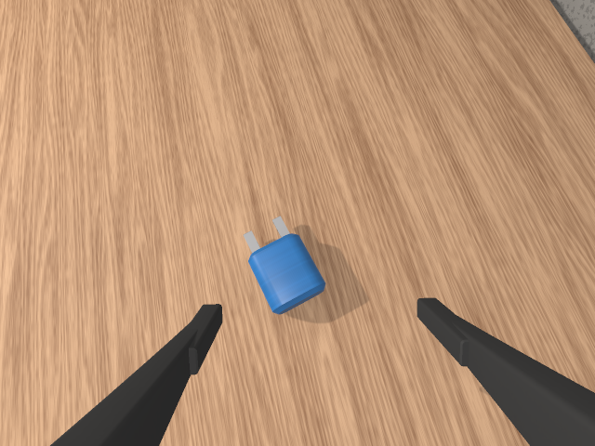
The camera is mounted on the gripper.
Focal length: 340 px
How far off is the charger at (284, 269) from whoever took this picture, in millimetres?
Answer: Roughly 214 millimetres.
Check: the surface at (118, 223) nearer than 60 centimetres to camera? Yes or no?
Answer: Yes.
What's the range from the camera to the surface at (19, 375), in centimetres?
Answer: Roughly 22.2 centimetres.
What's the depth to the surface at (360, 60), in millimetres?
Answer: Roughly 291 millimetres.
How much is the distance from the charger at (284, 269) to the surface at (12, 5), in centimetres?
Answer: Roughly 38.9 centimetres.
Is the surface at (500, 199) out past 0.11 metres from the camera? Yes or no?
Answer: Yes.
